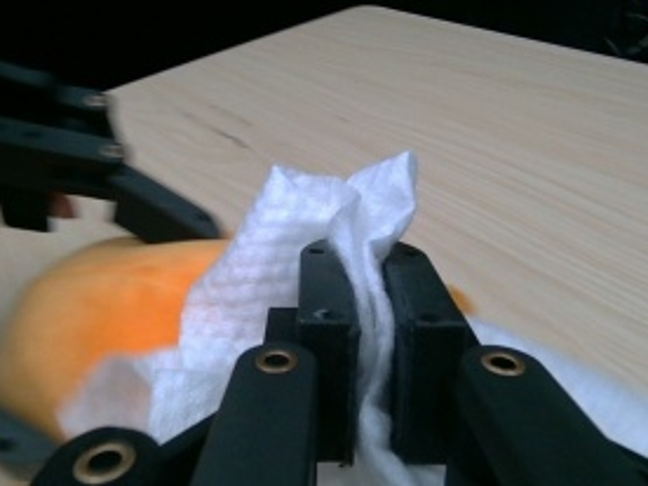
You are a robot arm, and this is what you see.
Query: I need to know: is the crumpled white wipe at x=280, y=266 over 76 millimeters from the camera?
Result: yep
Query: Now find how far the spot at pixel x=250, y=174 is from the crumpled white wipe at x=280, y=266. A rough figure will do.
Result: 265 millimeters
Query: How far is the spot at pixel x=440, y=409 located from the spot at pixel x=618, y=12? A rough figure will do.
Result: 1898 millimeters
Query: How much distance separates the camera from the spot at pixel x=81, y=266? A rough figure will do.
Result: 143 millimeters
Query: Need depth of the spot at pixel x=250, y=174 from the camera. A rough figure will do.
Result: 359 millimeters
